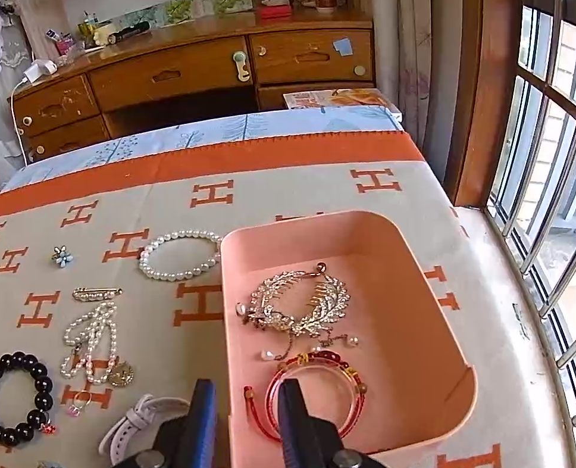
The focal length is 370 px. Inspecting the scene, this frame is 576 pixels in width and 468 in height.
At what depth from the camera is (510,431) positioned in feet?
0.584

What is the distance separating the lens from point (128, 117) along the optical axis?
1.073m

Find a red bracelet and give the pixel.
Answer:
(322, 362)

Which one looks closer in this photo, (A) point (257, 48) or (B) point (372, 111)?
(B) point (372, 111)

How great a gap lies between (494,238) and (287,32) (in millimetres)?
747

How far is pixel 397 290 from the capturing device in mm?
253

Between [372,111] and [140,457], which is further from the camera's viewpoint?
[372,111]

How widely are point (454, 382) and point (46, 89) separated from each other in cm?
127.5

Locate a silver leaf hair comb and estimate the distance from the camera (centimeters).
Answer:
[297,305], 25.9 centimeters

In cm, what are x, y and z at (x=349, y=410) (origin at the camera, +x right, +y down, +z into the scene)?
(4.0, 10.5, 20.0)

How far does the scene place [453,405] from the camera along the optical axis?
6.99 inches

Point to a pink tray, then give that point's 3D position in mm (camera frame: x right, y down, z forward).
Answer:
(393, 311), at (76, 53, 249)

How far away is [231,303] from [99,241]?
199mm

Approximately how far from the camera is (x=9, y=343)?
257 mm

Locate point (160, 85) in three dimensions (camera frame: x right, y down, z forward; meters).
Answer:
(-0.362, -0.457, 0.979)

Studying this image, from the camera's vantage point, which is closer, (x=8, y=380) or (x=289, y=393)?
(x=289, y=393)

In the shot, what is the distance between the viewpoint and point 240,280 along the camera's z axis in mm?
279

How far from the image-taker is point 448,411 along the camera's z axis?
181 mm

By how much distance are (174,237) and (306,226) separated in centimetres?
13.7

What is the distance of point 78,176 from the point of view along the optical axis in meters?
0.475
